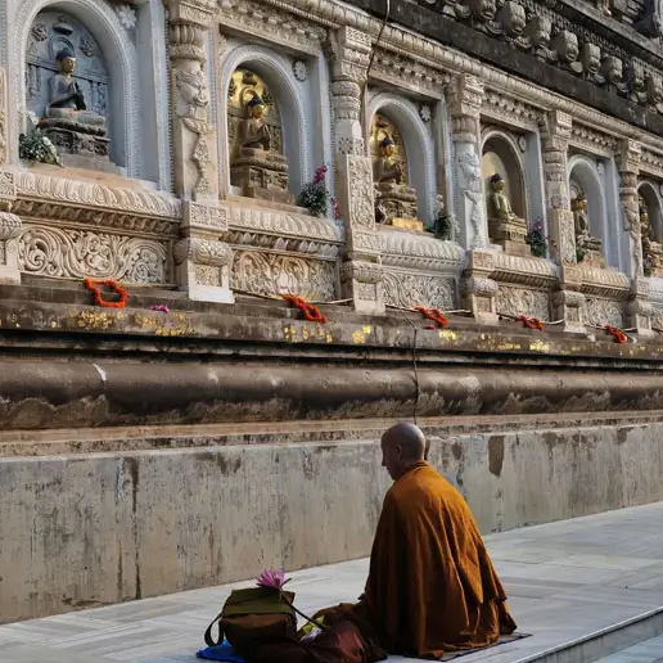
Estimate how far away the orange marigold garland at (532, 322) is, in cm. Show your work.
Edge pixels: (517, 320), (544, 326)
Actual size ≈ 32.2 cm
Size in the image = sqrt((544 - 517)^2 + (326 - 320)^2) = 28 px
Focal length ≈ 1170 px
Distance = focal length * actual size / size in the image = 1170 * 32.2 / 28 = 1345.5 cm
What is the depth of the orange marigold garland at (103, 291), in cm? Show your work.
Edge pixels: (85, 287), (127, 291)
Actual size ≈ 30.6 cm
Size in the image = sqrt((127 - 85)^2 + (291 - 287)^2) = 42 px
Distance = focal length * actual size / size in the image = 1170 * 30.6 / 42 = 852.4 cm
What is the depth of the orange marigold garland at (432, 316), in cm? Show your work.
Edge pixels: (418, 305), (446, 327)
Actual size ≈ 35.8 cm
Size in the image = sqrt((446 - 418)^2 + (327 - 305)^2) = 36 px
Distance = focal length * actual size / size in the image = 1170 * 35.8 / 36 = 1163.5 cm
